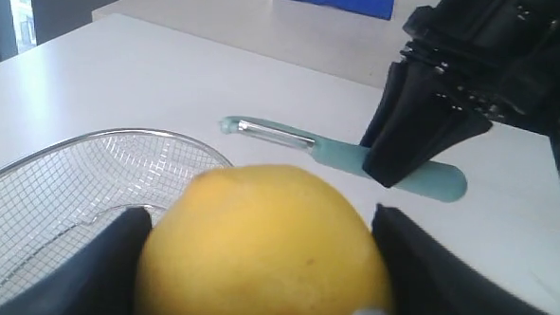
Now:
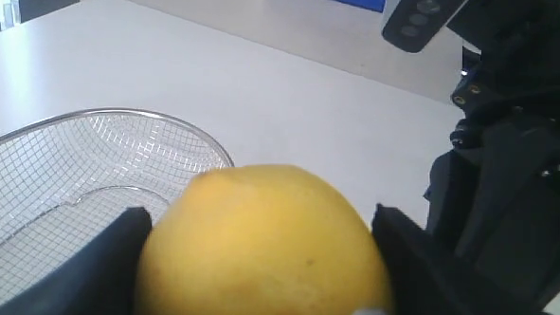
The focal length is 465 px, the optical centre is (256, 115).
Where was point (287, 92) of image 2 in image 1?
[296, 104]
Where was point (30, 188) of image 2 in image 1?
[48, 209]
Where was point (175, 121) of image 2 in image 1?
[185, 140]
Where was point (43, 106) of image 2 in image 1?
[58, 127]
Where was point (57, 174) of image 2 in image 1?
[73, 194]
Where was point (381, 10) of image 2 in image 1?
[388, 18]
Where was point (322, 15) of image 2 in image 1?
[329, 25]
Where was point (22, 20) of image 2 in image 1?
[37, 41]
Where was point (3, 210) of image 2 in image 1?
[22, 231]
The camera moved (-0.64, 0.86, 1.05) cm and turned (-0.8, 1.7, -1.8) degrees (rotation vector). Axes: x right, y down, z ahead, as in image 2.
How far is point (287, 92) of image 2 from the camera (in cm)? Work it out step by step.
In image 1: (296, 104)
Lens distortion: small
Corrected for the turn = (296, 104) rotated by (0.8, -1.7, 1.8) degrees = (283, 99)
Parallax in y = 99 - 92 = 7 px, too small to triangulate
Estimated depth: about 63.7 cm
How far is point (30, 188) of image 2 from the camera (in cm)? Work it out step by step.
In image 1: (48, 209)
Lens distortion: small
Corrected for the turn = (48, 209) rotated by (0.8, -1.7, 1.8) degrees = (29, 197)
Parallax in y = 197 - 188 = 9 px, too small to triangulate
Estimated depth: about 38.8 cm
